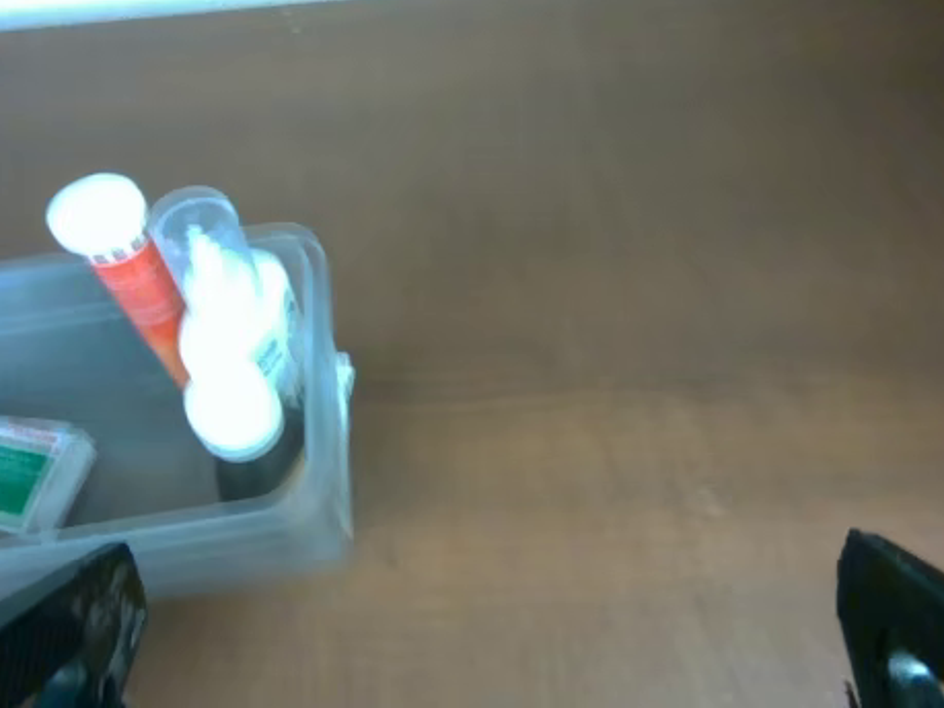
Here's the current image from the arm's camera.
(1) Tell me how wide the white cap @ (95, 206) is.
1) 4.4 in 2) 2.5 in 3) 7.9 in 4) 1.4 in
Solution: 4
